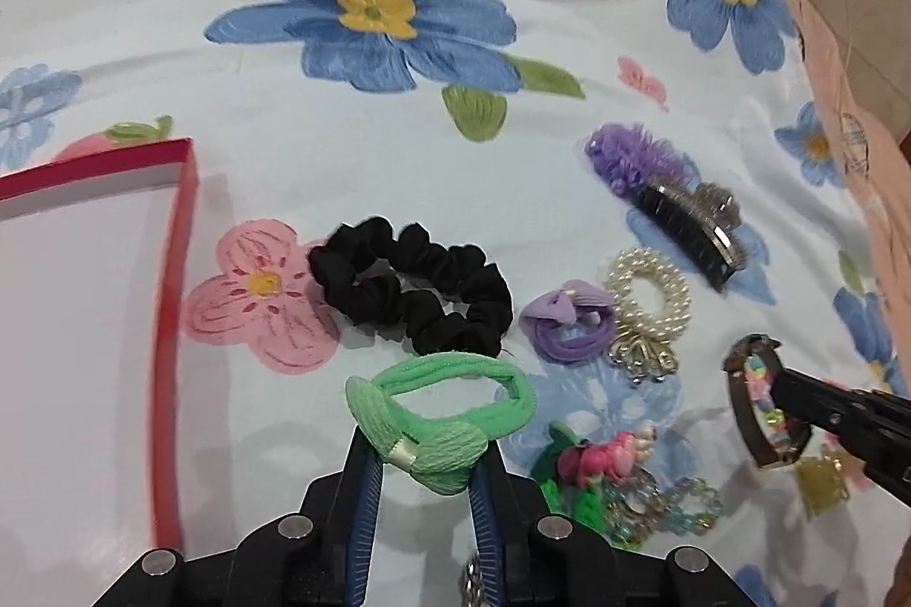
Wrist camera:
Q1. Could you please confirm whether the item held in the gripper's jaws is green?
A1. Yes, the item held in the jaws is green.

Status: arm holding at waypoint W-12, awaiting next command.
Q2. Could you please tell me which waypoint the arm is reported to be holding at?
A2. Waypoint W-12

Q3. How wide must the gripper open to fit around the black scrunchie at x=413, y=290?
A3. It's about 4.9 cm across.

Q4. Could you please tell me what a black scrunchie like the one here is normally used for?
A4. Tying back hair

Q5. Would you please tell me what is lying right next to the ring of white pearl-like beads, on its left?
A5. A purple band with a bow is right next to the pearl-like beads.

